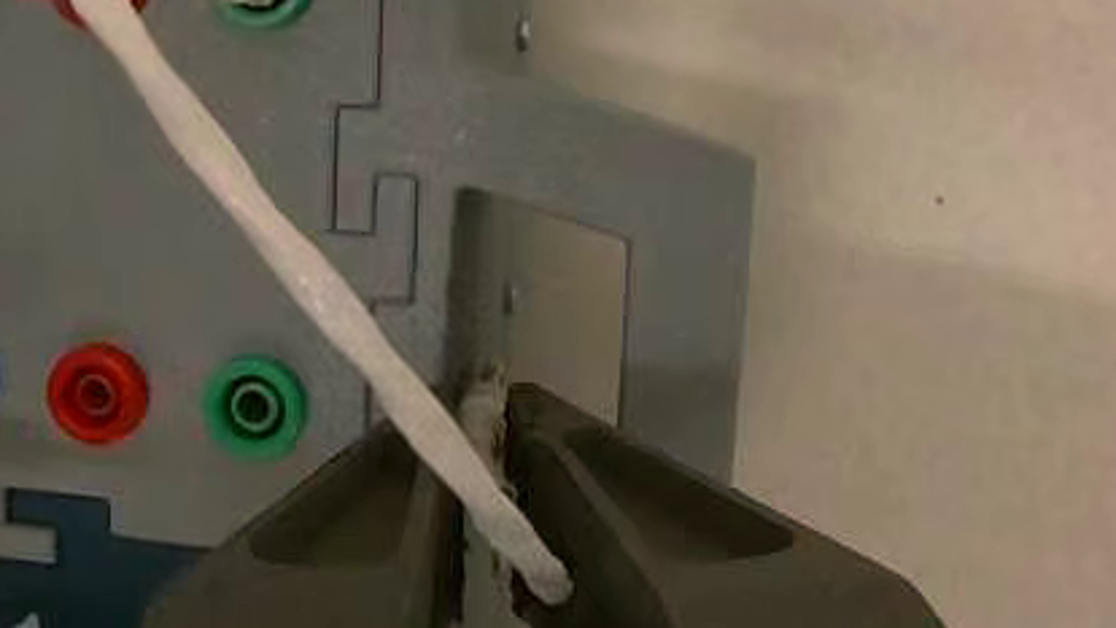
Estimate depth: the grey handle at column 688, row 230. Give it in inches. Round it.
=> Approximately 5 in.
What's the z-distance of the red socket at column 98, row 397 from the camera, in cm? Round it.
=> That's 16 cm.
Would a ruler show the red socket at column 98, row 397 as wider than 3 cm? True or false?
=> false
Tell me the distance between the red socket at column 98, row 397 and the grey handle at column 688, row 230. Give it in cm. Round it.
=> Roughly 8 cm in a straight line.
